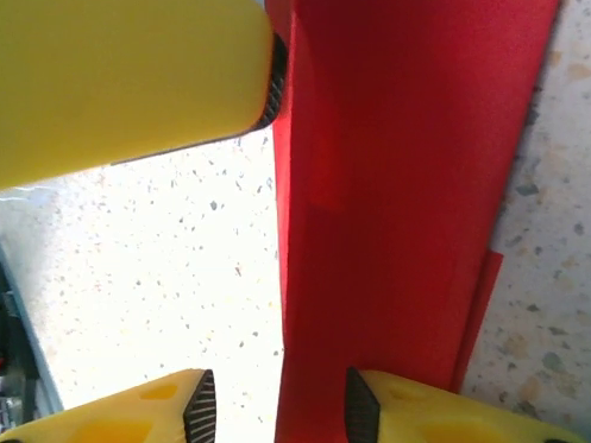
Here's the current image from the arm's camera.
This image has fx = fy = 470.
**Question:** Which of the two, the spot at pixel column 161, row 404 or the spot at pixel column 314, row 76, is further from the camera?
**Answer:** the spot at pixel column 314, row 76

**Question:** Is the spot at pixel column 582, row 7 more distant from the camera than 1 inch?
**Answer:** yes

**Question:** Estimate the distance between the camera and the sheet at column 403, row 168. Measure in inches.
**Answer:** 3.6 inches

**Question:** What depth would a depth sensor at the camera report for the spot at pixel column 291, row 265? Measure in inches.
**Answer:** 4.3 inches

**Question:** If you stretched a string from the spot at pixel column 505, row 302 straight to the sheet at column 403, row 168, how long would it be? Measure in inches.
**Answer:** 1.2 inches

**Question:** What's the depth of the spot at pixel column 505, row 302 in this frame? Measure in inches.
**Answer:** 3.2 inches

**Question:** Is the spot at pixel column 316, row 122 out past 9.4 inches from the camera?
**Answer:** no

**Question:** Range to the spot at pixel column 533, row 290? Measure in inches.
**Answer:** 3.0 inches

